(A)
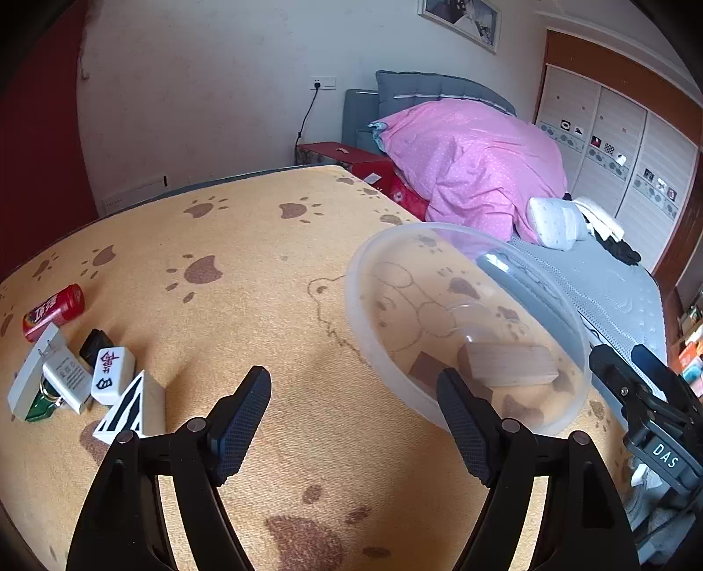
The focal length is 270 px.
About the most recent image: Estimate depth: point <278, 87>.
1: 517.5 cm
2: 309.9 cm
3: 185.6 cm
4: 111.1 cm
4

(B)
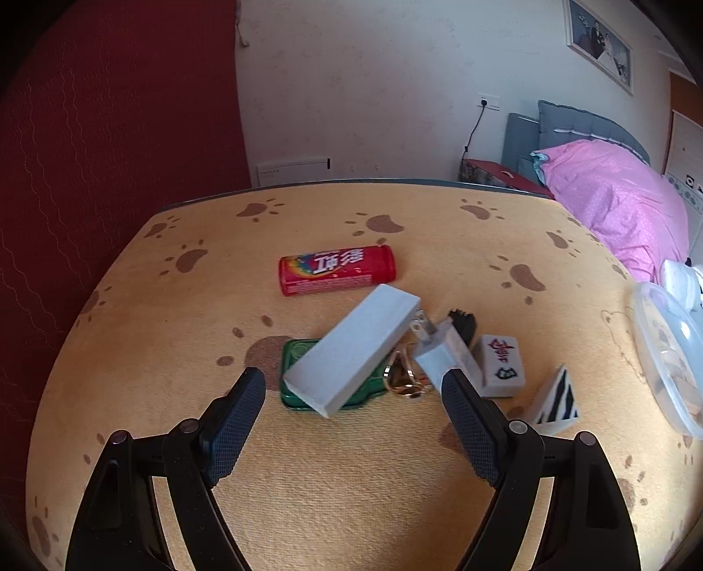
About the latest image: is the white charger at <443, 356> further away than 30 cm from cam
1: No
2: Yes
1

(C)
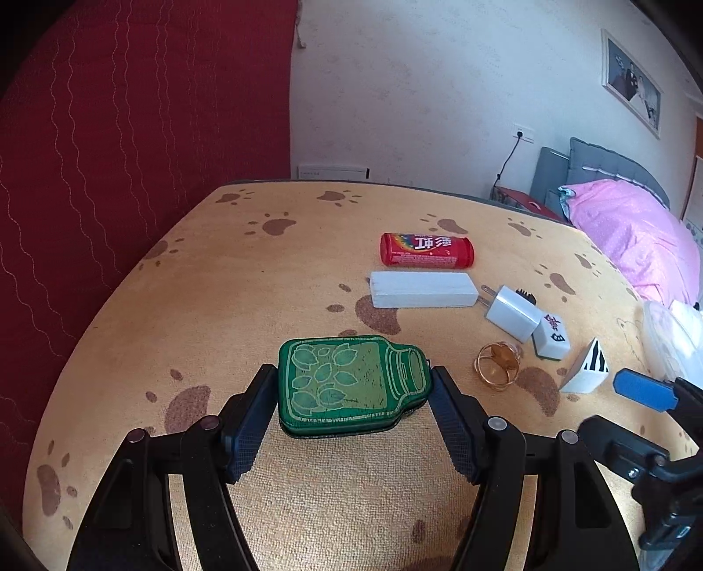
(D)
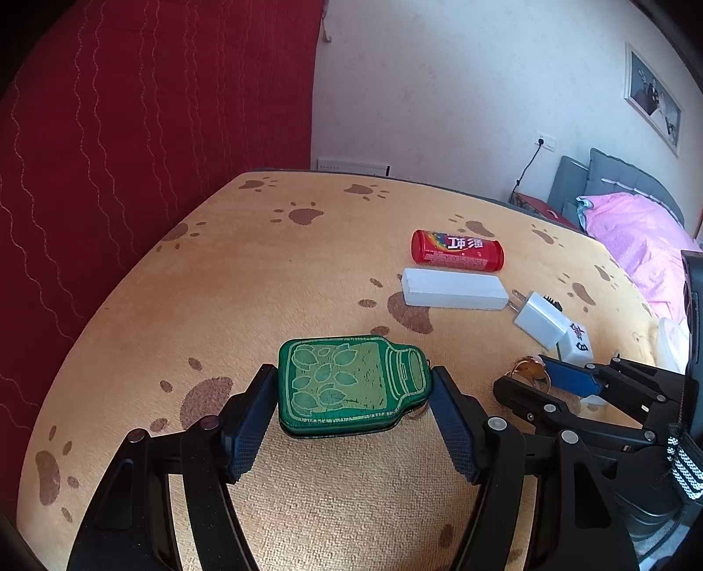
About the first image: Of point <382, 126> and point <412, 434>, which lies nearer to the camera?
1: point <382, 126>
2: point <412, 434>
2

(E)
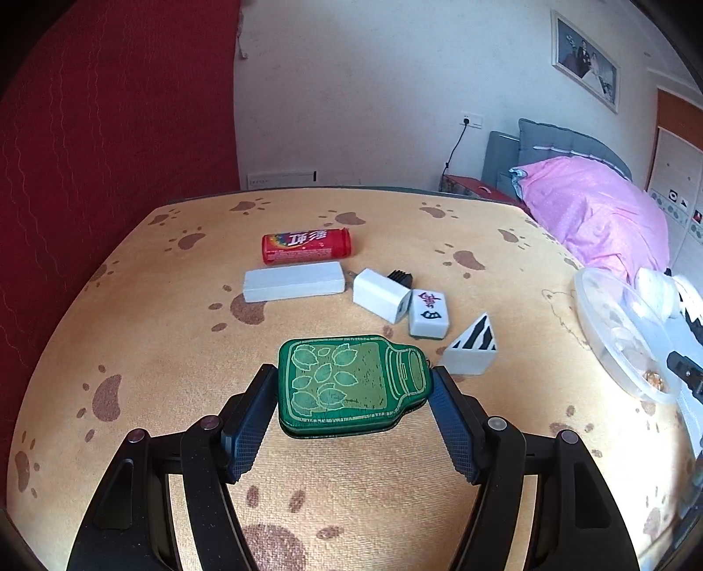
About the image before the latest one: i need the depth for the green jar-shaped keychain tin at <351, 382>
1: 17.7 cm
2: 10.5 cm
2

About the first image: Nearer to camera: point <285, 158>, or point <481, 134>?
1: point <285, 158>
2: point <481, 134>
2

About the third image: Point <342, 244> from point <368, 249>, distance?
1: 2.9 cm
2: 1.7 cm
1

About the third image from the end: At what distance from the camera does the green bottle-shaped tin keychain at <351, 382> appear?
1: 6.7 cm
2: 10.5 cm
2

